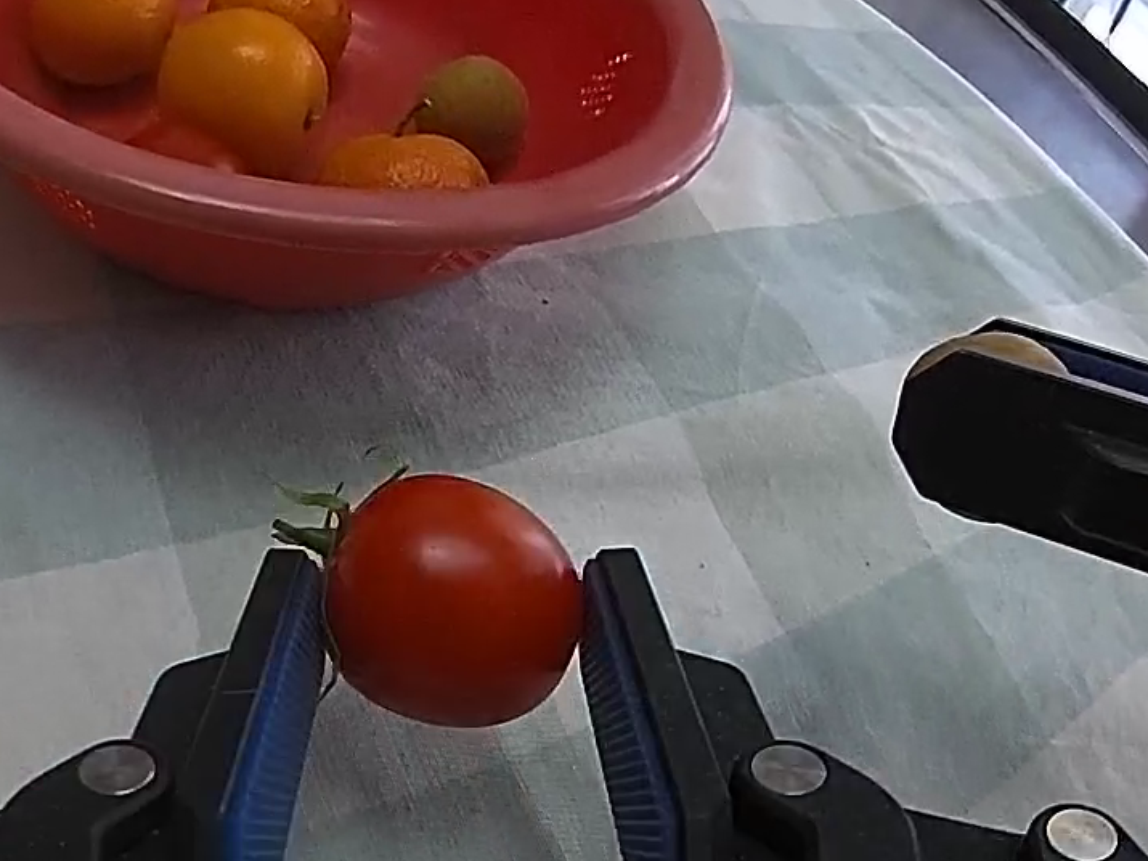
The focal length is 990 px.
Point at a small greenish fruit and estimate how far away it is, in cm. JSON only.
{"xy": [474, 108], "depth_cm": 23.7}
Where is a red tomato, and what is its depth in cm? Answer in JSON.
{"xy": [455, 598], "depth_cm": 10.6}
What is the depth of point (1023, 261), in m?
0.305
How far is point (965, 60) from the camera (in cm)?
174.9
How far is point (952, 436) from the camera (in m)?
0.106
